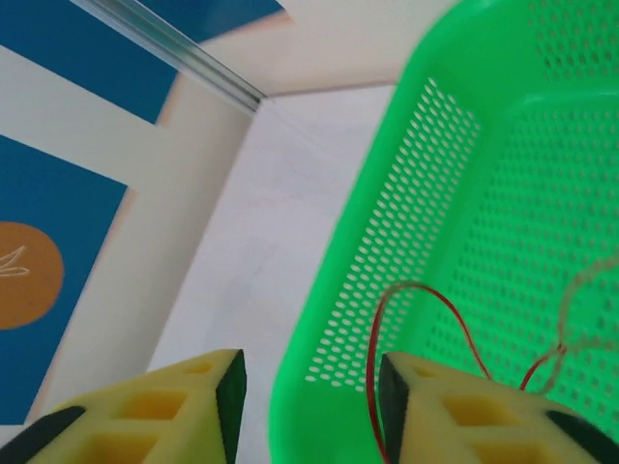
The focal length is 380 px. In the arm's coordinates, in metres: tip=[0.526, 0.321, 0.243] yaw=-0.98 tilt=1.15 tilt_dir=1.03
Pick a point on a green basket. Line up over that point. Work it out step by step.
Green basket: pixel (406, 193)
Spot straight below the gripper: (552, 411)
Offset right in the image ≈ -0.045 m
Offset up in the image ≈ 0.150 m
Image right, in the arm's axes = (cos(yaw), sin(yaw)) = (cos(-0.98), sin(-0.98)) = (0.557, -0.830)
Image up, in the arm's axes = (-sin(yaw), cos(yaw)) = (0.830, 0.557)
Move = offset right * image right + offset up * image up = -0.045 * (0.557, -0.830) + 0.150 * (0.830, 0.557) = (0.099, 0.121) m
Goal = tip + move = (0.526, 0.321) + (0.099, 0.121) = (0.625, 0.442) m
Length of the move = sqrt(0.099^2 + 0.121^2) = 0.156 m
Already lined up (within 0.02 m)? 0.156 >= 0.02, so no
